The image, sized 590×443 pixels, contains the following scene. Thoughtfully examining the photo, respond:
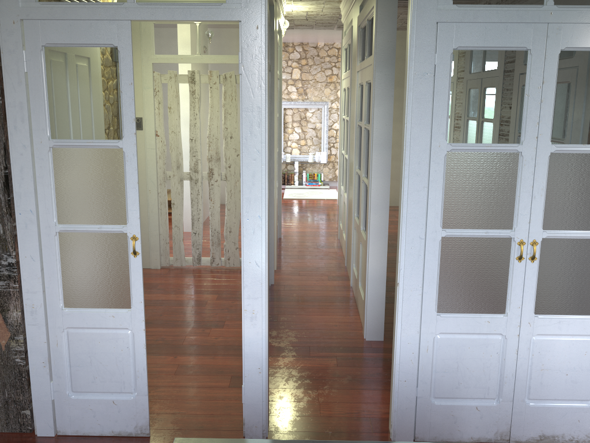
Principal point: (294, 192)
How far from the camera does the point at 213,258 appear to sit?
558 centimetres

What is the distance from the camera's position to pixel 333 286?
507cm

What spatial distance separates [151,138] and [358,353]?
306cm

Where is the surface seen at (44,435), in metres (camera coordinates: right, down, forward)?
(-1.37, 1.32, 2.78)

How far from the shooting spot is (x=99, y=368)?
2.73m

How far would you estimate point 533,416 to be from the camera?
8.96 feet

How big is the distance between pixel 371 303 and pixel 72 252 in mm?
2206

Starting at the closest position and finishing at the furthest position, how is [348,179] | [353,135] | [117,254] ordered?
[117,254] → [353,135] → [348,179]

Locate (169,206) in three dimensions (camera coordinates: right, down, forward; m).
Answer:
(-2.10, 0.23, 8.49)

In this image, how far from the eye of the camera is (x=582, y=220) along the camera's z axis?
255 cm

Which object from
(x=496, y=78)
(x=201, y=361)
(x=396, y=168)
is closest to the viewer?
(x=496, y=78)

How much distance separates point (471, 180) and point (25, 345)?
2.49m

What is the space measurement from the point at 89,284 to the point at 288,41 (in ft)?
27.9

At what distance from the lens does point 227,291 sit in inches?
194

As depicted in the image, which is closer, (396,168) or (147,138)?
(147,138)

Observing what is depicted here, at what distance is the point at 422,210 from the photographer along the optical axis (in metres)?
2.53

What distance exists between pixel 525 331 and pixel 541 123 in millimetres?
1070

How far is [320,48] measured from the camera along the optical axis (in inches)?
415

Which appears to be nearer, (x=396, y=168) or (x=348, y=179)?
(x=348, y=179)

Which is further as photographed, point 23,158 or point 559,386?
point 559,386

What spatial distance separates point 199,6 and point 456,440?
8.54 ft

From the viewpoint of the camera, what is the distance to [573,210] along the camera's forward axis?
255cm

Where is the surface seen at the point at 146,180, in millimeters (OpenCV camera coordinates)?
(-1571, -128, 5404)
